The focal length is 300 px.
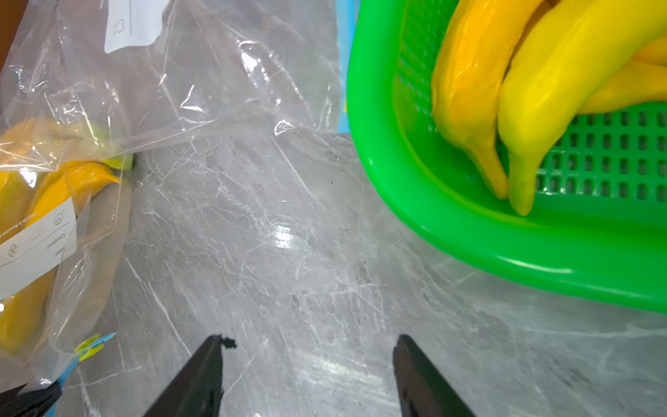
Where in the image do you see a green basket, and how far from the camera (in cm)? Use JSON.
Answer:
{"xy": [467, 244], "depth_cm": 9.2}

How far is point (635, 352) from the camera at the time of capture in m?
0.152

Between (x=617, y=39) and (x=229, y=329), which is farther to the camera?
(x=229, y=329)

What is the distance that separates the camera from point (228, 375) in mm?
214

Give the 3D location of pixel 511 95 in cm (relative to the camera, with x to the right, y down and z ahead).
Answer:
(7.6, -4.6, 13.2)

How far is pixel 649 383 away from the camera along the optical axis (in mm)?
149

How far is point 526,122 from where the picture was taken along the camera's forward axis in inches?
5.11

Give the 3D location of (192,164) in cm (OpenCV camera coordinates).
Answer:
(-13.1, -3.9, 26.3)

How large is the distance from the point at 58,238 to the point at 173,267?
0.089m

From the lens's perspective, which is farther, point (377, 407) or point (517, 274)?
point (377, 407)

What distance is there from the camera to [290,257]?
21.4cm

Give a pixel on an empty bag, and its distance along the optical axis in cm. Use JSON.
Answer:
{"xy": [224, 38], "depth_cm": 28.0}

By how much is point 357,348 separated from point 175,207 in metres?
0.190

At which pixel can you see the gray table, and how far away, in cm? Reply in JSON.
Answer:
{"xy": [261, 235], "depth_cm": 22.5}

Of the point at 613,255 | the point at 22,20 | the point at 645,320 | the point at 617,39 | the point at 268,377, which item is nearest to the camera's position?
the point at 613,255

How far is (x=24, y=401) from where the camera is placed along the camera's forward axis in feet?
0.577

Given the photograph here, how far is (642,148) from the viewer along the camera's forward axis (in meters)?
0.161

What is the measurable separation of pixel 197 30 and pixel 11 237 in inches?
9.56

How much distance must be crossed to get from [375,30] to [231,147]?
0.174 metres

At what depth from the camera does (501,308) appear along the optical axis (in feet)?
0.557
